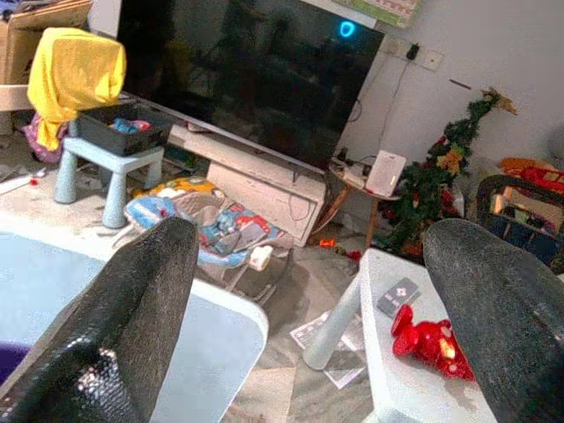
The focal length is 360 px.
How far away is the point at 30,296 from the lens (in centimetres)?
37.5

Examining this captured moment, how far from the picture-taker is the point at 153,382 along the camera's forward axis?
0.070 meters

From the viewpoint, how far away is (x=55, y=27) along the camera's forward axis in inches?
48.98

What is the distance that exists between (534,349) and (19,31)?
1532mm

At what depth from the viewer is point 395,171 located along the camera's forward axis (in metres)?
1.608

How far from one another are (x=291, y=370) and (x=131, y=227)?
0.764 meters

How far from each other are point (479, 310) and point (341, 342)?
49.64 inches

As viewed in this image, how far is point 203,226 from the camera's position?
1255mm

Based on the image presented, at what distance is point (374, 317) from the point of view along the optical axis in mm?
699

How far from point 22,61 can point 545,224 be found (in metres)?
1.959

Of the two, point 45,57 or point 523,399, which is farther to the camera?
point 45,57

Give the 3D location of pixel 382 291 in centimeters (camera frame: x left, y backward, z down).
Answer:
(-22.9, -79.6, 18.2)

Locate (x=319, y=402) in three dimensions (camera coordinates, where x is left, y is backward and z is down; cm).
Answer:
(-11.1, -102.3, 55.5)

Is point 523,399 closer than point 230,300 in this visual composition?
Yes

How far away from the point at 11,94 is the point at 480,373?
5.129 ft

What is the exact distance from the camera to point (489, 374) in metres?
0.074

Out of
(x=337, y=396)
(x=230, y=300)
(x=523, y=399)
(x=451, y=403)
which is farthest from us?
(x=337, y=396)

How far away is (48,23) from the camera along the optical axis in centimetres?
121.1

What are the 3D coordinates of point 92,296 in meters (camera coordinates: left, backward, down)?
(0.033, -0.061, 0.015)

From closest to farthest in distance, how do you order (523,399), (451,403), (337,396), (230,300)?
(523,399) → (230,300) → (451,403) → (337,396)

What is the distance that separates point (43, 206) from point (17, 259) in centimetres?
114.4

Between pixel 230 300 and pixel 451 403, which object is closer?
pixel 230 300

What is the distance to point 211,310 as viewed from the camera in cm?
36.5
